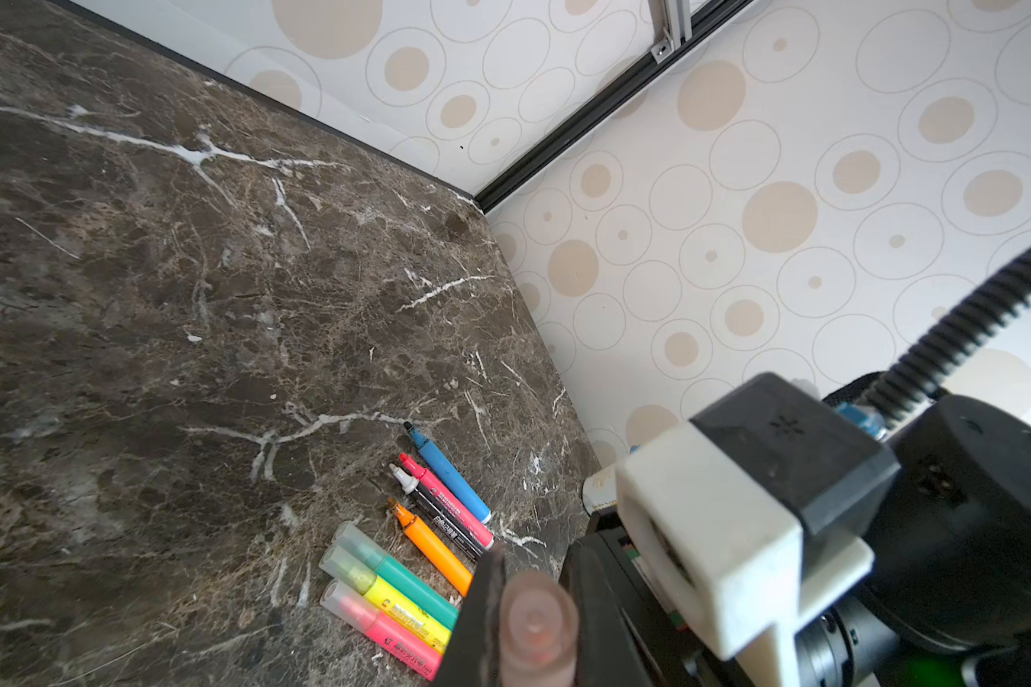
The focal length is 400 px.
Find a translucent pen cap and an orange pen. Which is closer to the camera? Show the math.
Translucent pen cap: at (343, 600), depth ≈ 24.8 cm
Orange pen: at (418, 533), depth ≈ 31.7 cm
Comparison: 24.8 < 31.7
Closer: translucent pen cap
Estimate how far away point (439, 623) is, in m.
0.297
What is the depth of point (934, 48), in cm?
55.4
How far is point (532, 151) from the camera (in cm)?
77.2
